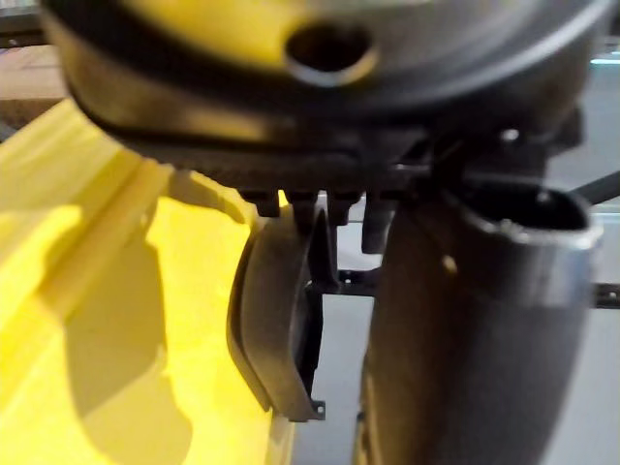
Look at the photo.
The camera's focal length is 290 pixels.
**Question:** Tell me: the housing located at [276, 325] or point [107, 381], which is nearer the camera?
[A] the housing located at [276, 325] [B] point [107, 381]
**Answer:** B

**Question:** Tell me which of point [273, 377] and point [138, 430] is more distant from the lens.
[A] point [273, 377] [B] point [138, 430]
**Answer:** A

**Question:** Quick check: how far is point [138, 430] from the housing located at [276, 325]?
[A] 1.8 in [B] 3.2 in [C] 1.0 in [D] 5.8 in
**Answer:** B

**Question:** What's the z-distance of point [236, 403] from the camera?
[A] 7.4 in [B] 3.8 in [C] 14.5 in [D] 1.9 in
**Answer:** A

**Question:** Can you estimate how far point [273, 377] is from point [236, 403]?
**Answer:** 1.1 in

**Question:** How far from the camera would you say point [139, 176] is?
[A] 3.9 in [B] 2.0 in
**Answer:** A

